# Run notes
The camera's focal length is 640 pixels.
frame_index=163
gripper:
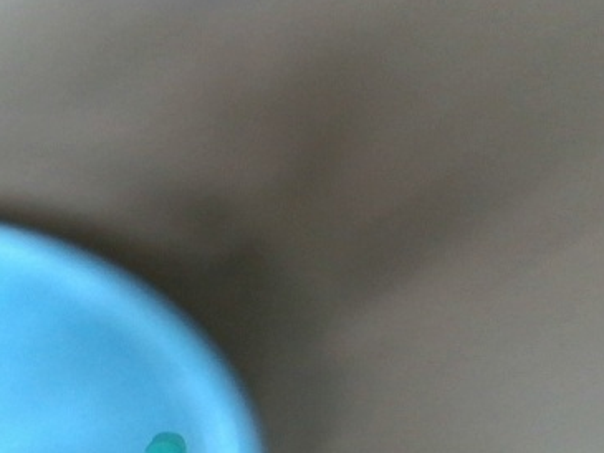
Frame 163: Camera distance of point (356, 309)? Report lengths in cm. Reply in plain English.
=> The camera is separated from point (356, 309) by 21.6 centimetres.
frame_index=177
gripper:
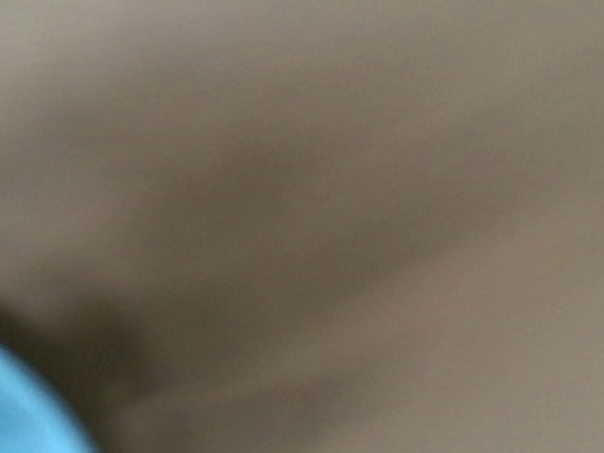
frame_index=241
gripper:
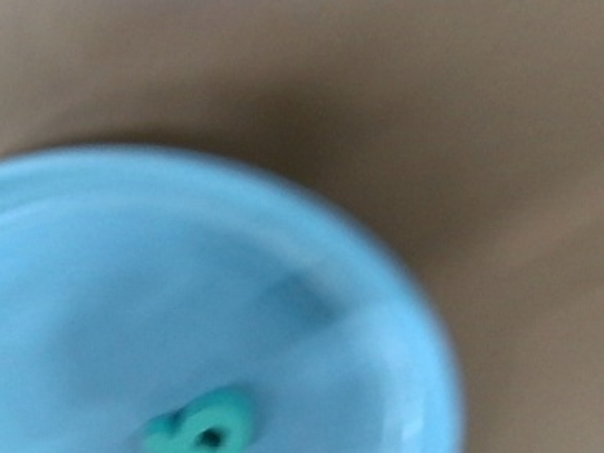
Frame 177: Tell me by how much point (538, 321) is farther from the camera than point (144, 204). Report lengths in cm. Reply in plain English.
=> Along the optical axis, point (538, 321) is offset behind point (144, 204) by 5.2 centimetres.
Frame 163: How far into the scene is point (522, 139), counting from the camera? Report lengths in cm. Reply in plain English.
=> As far as I can tell, point (522, 139) is 20.3 centimetres from the camera.
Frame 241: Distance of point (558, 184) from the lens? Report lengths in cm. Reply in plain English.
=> The depth at point (558, 184) is 19.5 centimetres.
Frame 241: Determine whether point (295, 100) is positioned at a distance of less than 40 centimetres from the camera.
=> Yep.
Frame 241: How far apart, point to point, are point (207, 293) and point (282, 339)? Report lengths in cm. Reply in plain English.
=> The real-world distance between point (207, 293) and point (282, 339) is approximately 2.7 centimetres.
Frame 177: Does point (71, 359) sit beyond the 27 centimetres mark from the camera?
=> Nope.
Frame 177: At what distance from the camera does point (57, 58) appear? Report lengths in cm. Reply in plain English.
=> Seen from the camera, point (57, 58) lies at a depth of 18.9 centimetres.
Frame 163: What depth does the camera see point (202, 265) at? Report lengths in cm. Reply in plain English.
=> Seen from the camera, point (202, 265) lies at a depth of 20.0 centimetres.
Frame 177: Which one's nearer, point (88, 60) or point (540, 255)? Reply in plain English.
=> From the camera's viewpoint, the closer of point (88, 60) and point (540, 255) is point (88, 60).
